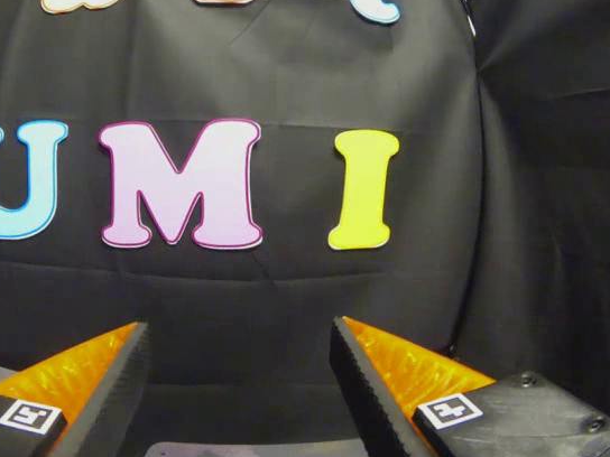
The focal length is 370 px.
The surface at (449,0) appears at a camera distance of 770 millimetres.
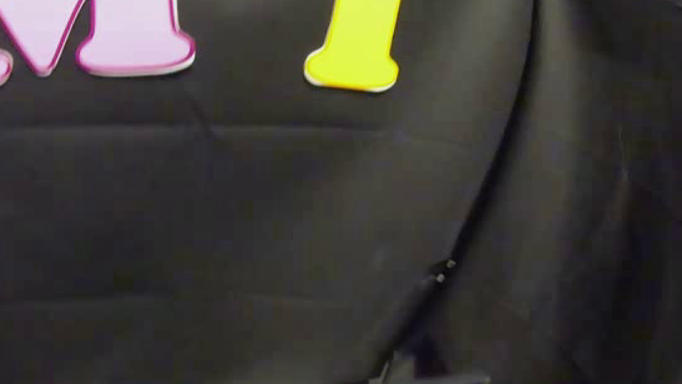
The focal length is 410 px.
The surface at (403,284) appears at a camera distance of 851 millimetres.
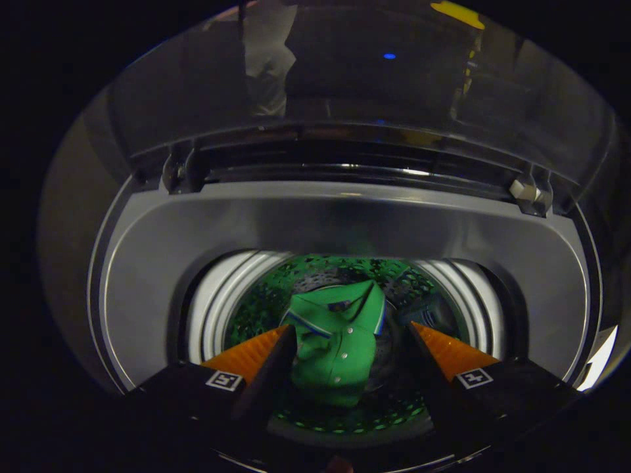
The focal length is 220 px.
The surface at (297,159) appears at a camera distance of 116 millimetres.
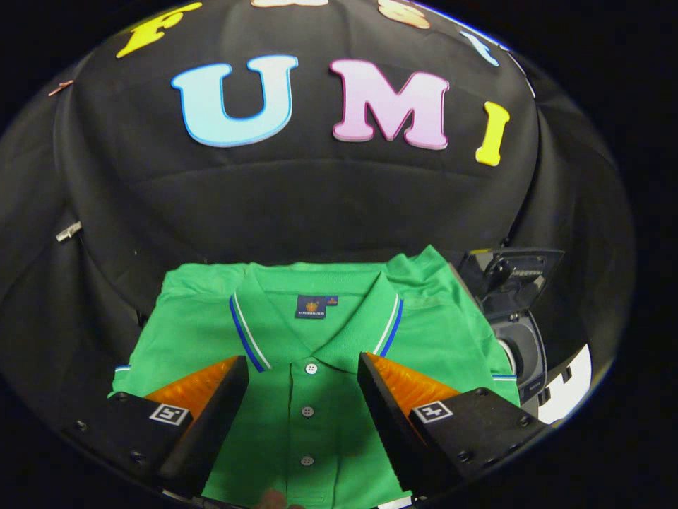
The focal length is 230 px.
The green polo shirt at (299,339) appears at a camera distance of 183 millimetres.
